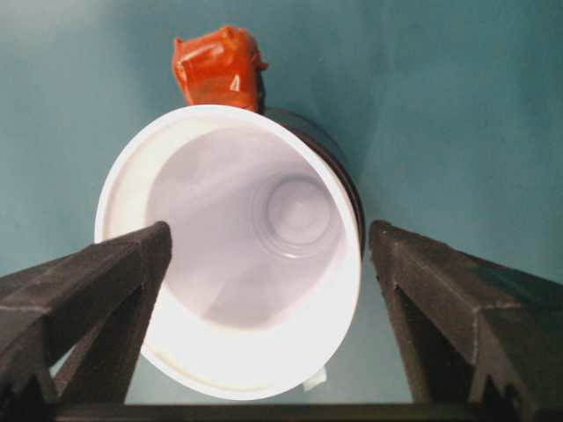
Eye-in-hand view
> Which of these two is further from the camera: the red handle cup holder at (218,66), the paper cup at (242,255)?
paper cup
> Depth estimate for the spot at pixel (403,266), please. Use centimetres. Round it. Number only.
10
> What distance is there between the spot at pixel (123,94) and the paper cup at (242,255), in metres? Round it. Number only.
0.08
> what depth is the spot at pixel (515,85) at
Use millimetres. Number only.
218
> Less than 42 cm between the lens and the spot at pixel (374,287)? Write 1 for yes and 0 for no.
1
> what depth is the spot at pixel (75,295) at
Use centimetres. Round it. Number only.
7
